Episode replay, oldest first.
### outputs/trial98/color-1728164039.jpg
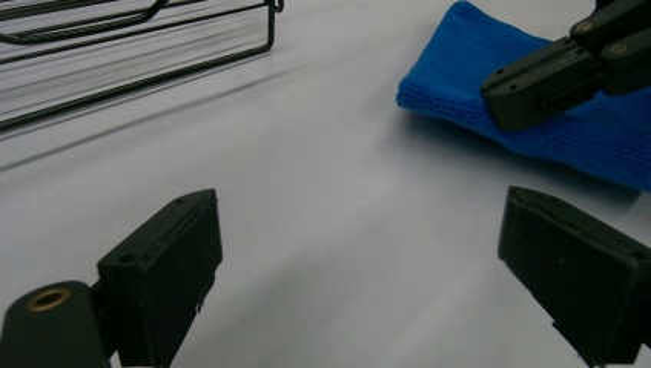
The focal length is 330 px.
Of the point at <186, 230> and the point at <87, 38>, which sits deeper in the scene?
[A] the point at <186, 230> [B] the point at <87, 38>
[B]
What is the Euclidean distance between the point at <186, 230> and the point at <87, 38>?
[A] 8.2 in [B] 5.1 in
[A]
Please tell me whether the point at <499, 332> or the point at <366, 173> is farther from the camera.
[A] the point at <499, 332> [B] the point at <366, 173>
[B]
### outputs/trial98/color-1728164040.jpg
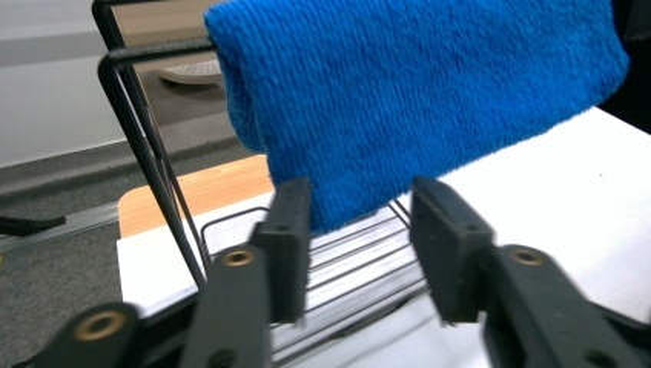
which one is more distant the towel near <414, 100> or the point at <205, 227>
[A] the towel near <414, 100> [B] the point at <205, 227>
[B]
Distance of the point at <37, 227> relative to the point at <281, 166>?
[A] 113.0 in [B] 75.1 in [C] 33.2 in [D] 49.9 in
[D]
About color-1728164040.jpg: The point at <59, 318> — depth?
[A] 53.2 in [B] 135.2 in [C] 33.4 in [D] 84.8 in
[C]
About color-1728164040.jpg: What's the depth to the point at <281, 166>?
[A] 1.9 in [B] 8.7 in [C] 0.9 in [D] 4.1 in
[D]
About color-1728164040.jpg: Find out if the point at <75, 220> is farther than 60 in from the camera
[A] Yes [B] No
[B]
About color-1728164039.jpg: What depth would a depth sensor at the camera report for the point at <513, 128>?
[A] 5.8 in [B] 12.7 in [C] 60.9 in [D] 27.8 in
[A]
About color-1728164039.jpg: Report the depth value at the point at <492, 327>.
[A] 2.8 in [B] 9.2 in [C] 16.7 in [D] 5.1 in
[D]
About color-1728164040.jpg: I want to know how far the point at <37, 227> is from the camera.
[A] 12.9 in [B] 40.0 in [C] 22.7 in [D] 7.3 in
[B]
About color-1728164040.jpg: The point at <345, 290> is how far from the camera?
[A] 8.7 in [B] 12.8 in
[B]
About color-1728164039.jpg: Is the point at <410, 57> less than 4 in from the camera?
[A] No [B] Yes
[A]
